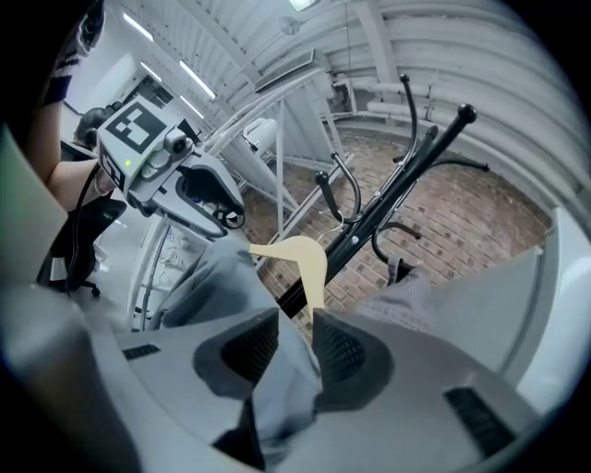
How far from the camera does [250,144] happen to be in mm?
527

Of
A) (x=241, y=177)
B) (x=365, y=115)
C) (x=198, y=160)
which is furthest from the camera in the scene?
(x=241, y=177)

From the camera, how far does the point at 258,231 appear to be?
114.1 centimetres

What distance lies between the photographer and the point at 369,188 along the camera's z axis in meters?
0.821

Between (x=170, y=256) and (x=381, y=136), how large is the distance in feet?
6.066

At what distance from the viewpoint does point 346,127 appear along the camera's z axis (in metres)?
1.201

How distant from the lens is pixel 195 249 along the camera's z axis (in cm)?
104.8

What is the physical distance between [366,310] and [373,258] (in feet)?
1.953

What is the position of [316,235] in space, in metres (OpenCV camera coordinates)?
(0.127, -0.013, 0.882)

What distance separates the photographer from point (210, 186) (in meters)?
0.176

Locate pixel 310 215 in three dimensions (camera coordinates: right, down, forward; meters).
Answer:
(0.100, -0.149, 0.960)

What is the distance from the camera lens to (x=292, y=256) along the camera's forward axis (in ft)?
0.753

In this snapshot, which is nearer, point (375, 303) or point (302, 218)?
point (375, 303)

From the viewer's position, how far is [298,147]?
1.015 meters

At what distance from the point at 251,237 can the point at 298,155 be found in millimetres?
835

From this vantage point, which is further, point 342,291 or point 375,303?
point 342,291

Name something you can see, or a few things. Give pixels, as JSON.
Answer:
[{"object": "fabric", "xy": [214, 285]}, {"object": "hanger", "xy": [307, 262]}]

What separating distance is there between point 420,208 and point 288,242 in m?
0.826
